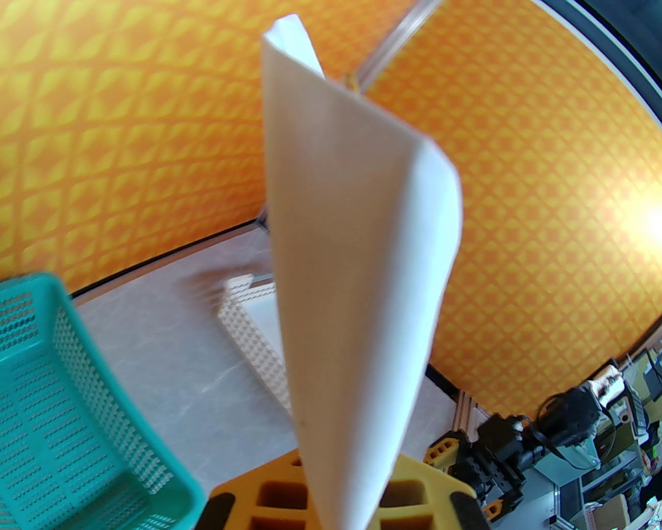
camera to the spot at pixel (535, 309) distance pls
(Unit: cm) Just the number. 74.7
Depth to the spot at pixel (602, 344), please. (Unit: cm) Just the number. 68.6
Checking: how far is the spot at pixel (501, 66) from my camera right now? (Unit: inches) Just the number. 23.4
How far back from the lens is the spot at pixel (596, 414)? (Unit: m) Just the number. 0.306
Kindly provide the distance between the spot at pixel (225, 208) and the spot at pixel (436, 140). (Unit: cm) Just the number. 49.7
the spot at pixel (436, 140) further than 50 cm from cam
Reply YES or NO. YES
